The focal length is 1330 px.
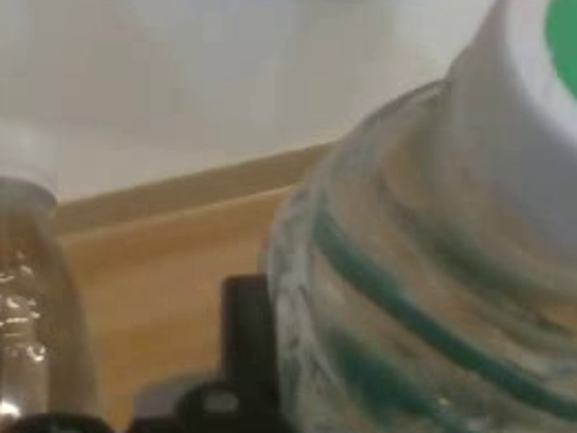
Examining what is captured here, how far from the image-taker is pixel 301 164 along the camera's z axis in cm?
42.9

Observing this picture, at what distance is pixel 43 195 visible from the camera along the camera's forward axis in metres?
0.365

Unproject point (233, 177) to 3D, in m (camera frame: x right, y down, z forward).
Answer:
(-0.017, -0.012, 0.421)

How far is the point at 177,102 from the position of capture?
44.3cm

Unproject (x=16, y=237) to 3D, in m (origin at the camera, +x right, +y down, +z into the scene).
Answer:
(-0.072, 0.006, 0.353)

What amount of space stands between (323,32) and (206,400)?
1.115 ft

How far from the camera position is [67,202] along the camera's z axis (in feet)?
1.311

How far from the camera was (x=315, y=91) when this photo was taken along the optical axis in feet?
1.495

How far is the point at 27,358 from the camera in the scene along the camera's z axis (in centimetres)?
34.0

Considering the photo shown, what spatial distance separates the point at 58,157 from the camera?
42.5cm

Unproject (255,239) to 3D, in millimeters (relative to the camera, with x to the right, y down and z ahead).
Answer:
(-10, 7, 422)

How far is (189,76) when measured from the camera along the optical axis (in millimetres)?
448

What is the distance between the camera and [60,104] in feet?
1.422
